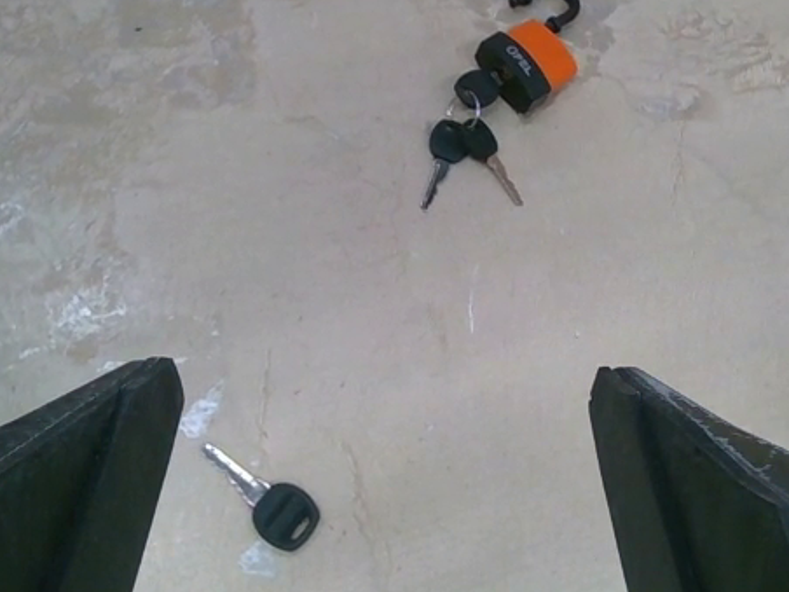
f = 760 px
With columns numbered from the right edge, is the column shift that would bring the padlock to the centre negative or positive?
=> Positive
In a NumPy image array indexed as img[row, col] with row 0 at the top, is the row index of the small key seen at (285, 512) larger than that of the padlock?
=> Yes
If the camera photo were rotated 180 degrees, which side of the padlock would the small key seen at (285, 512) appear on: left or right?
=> Right
